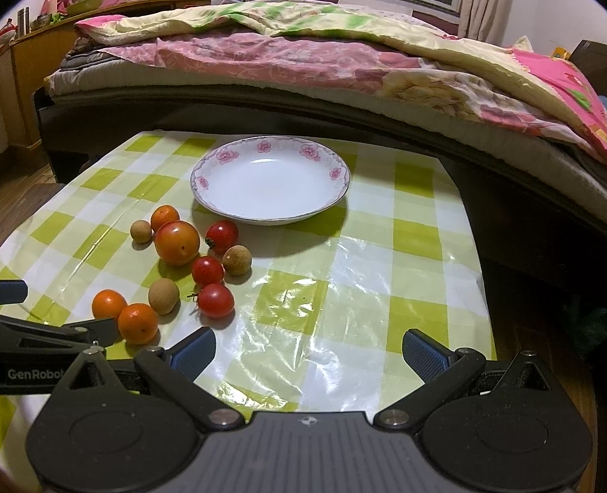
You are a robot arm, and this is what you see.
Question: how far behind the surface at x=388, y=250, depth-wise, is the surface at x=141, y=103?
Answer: It's 0.164 meters deeper.

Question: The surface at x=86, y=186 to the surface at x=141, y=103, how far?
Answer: Looks like 0.222 meters.

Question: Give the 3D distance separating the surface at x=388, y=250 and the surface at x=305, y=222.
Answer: I'd say 0.093 meters.

